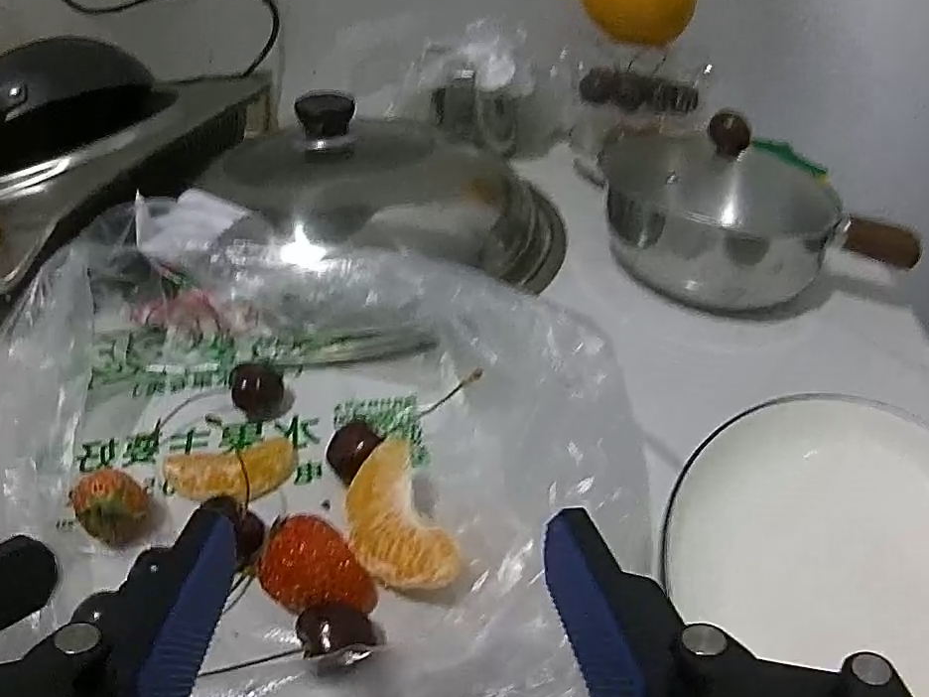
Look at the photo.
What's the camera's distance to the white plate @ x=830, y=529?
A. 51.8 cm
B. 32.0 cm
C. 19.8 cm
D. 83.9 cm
C. 19.8 cm
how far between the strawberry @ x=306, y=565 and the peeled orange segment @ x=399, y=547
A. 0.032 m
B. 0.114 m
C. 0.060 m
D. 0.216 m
A. 0.032 m
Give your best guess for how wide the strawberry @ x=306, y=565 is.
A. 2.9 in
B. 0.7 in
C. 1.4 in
C. 1.4 in
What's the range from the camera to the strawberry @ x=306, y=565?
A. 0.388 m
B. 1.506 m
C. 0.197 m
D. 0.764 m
C. 0.197 m
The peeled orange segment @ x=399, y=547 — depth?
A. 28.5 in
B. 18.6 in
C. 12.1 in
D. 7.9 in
D. 7.9 in
